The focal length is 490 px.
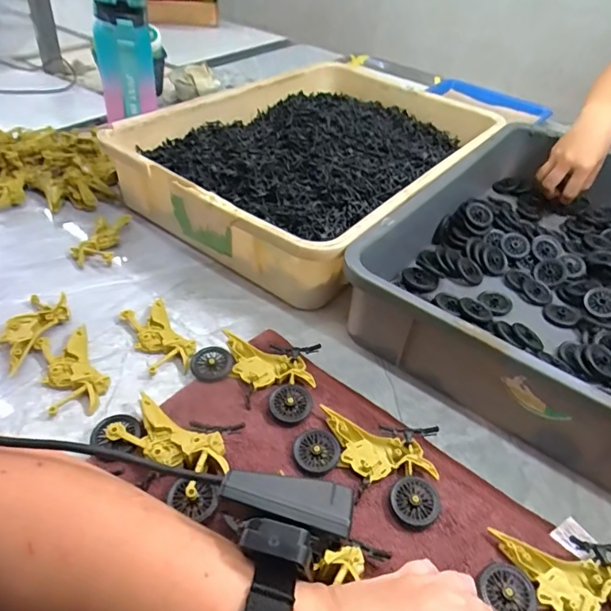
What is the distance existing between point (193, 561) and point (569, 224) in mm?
693

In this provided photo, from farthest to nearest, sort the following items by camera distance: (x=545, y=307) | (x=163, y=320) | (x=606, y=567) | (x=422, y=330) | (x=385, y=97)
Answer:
1. (x=385, y=97)
2. (x=545, y=307)
3. (x=163, y=320)
4. (x=422, y=330)
5. (x=606, y=567)

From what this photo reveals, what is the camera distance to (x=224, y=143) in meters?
0.652

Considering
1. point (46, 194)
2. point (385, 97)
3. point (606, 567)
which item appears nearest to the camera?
point (606, 567)

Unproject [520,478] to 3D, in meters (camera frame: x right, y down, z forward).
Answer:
(0.181, 0.146, 0.410)

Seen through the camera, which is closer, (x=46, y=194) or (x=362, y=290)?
(x=362, y=290)

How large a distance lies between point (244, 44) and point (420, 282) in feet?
3.107

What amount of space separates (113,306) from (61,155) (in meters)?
0.280

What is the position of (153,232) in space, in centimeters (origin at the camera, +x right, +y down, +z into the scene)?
(-19.2, -9.2, 61.7)

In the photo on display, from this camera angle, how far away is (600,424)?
0.373 m

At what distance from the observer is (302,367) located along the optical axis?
1.495 feet

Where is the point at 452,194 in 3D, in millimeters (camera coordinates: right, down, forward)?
(189, -143, 627)

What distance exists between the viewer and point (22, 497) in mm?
231

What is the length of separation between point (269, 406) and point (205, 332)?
0.384ft

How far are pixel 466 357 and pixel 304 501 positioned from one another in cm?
23.1

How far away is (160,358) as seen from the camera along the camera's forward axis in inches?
18.17

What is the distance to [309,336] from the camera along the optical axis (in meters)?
0.507

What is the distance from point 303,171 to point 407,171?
147 millimetres

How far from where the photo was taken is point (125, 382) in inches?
17.45

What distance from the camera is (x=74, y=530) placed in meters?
0.229

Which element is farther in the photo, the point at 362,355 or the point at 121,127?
the point at 121,127

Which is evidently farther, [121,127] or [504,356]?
[121,127]

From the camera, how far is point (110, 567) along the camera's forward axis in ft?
0.738
